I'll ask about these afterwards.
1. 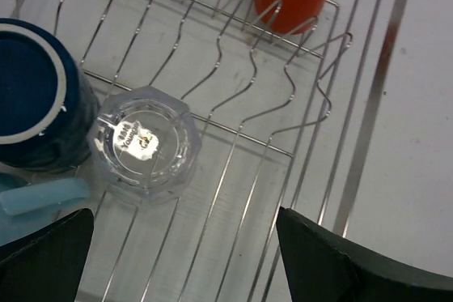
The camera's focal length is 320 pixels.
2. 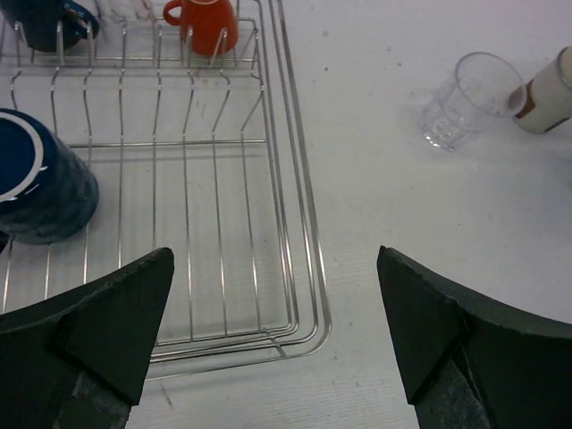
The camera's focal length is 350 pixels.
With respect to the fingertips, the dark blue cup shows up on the left side of the frame.
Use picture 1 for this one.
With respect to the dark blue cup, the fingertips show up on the right side of the frame.
